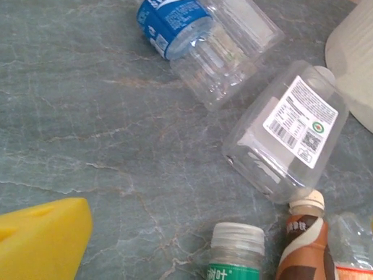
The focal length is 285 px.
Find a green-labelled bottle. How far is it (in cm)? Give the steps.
Location: (236, 255)
Edges: (209, 250), (264, 256)
Size in the image = sqrt((264 - 209)^2 + (256 - 250)^2) = 55 px
Actual size ≈ 4.0 cm
Depth = focal length * actual size / size in the image = 285 * 4.0 / 55 = 20.7 cm
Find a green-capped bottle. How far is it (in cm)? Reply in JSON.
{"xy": [231, 12], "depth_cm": 30.1}
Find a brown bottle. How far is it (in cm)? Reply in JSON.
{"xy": [304, 244], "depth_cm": 23.4}
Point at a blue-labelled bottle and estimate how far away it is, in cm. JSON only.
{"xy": [170, 20], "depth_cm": 25.4}
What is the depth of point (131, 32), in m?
0.297
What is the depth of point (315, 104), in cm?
29.5
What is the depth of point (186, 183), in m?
0.252
